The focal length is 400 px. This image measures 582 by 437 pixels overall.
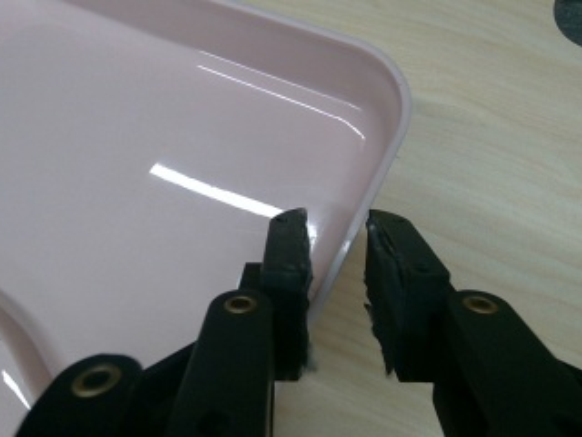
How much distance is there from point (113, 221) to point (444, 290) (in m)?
0.170

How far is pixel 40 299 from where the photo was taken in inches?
7.70

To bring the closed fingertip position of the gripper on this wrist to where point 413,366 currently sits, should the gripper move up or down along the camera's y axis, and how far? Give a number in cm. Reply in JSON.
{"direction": "down", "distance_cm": 2.4}

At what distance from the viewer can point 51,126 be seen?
8.40 inches

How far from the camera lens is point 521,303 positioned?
18.5cm

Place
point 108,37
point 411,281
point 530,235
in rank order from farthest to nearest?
point 108,37
point 530,235
point 411,281

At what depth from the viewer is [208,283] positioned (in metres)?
0.186

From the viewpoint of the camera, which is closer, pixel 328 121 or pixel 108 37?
pixel 328 121

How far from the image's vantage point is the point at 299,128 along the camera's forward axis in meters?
0.194

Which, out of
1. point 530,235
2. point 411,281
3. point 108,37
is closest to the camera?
point 411,281

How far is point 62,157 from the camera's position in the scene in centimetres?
20.9

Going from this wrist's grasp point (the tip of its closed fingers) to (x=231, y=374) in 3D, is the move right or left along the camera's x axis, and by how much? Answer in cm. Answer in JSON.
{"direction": "left", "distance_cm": 2.0}

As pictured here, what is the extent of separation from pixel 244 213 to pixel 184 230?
0.030 meters

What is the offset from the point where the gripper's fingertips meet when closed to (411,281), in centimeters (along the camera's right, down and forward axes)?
(1.1, 0.6, -3.7)

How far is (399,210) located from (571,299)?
0.090m

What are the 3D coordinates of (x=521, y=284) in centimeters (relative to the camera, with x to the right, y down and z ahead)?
(11.1, 3.2, 18.6)

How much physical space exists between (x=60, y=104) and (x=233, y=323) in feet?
0.664

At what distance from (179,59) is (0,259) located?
137 mm

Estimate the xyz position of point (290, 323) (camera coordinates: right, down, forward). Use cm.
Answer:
(0.0, 2.1, 8.1)

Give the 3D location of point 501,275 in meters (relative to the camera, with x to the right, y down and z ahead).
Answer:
(0.102, 0.028, 0.189)

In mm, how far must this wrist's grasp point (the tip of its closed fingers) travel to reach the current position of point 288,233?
19

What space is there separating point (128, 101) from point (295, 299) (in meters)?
0.175

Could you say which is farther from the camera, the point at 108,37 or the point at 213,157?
the point at 108,37

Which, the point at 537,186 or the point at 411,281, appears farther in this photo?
the point at 537,186

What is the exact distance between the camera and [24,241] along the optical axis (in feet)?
0.664

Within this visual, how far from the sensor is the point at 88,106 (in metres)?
0.213

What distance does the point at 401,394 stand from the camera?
187 mm
